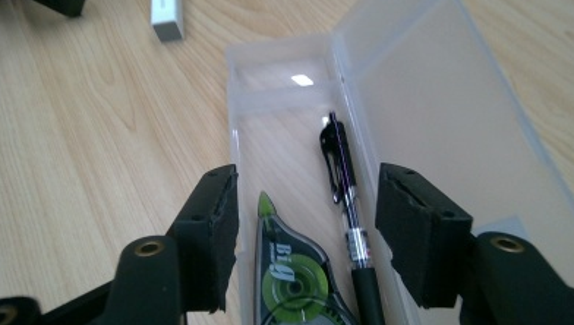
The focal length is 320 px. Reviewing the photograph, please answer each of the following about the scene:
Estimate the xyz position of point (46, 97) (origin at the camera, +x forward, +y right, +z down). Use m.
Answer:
(0.227, -0.175, -0.047)

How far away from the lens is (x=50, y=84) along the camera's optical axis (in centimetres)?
23.2

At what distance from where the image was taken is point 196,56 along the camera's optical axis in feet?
0.777

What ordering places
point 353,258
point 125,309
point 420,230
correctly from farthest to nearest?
point 353,258 > point 420,230 > point 125,309

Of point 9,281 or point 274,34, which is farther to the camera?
point 274,34

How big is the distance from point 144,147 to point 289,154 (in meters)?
0.094

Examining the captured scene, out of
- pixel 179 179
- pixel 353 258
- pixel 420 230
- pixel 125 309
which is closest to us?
pixel 125 309

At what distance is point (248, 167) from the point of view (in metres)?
0.194

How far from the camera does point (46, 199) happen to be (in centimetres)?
19.1

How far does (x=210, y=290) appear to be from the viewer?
7.1cm

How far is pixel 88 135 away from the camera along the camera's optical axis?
0.210m

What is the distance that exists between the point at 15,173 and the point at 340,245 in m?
0.208

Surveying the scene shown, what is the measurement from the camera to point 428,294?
7.3 centimetres

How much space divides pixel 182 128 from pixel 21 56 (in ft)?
0.518

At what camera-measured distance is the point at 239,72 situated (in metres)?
0.228

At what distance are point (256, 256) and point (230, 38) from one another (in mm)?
168

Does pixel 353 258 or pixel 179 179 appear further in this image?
pixel 179 179

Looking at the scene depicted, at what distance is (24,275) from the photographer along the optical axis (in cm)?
17.1

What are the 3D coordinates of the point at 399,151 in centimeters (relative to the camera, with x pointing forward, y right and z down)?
(19.0, 6.7, -0.7)

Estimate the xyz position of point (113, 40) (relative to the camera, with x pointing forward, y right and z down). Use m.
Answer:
(0.250, -0.138, -0.097)

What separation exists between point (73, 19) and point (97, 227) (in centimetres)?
19.0

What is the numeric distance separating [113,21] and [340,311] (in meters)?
0.275

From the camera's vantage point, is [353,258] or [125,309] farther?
[353,258]
